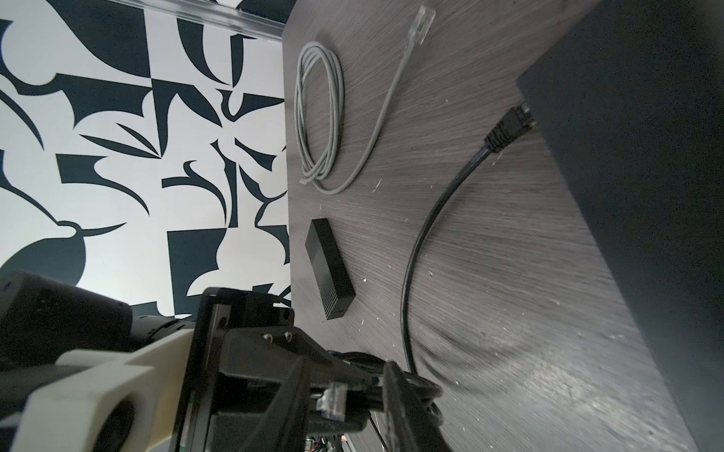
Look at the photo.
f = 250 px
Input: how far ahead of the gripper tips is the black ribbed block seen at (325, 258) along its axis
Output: About 26.1cm.
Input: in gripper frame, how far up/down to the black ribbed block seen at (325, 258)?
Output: Down 12.2cm.
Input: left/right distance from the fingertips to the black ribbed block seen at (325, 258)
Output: Left 2.8cm.
